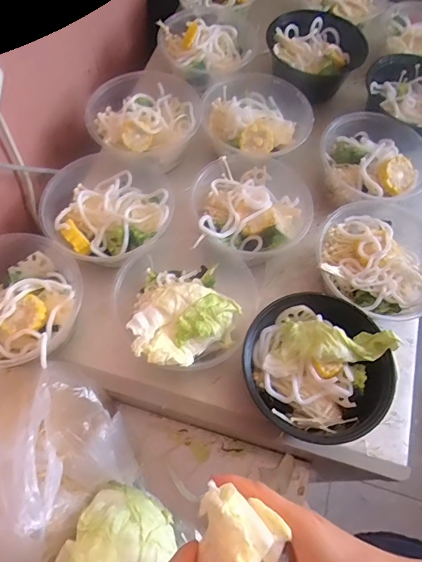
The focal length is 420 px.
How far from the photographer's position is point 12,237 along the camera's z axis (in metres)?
0.519

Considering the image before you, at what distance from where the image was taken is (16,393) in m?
0.472

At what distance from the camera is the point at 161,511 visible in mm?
510

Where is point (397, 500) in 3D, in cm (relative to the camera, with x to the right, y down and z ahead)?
(58.8, 69.3, 134.0)

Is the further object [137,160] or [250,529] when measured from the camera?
[137,160]

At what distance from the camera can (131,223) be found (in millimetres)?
555

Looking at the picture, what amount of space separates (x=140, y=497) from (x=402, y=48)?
2.754 feet

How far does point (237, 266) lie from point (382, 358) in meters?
0.200

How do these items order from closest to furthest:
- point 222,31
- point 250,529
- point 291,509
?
point 250,529 → point 291,509 → point 222,31

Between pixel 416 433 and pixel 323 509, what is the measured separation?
410mm

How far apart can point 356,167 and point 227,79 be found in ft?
0.918

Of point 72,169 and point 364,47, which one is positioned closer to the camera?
point 72,169

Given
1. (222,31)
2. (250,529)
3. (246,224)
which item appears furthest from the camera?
(222,31)

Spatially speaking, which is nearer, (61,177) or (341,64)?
(61,177)

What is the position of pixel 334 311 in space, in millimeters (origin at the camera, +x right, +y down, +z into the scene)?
(150, 37, 513)

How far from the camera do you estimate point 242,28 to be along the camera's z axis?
80.1 centimetres

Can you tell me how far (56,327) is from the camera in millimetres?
499

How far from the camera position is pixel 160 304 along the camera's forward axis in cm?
48.5

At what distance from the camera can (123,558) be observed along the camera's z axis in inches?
17.45

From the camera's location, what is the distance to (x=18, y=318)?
1.608 feet

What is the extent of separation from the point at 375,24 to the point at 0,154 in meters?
0.721

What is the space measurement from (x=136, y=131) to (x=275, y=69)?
0.332 m

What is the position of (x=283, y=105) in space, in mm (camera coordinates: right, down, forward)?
(117, -285, 690)
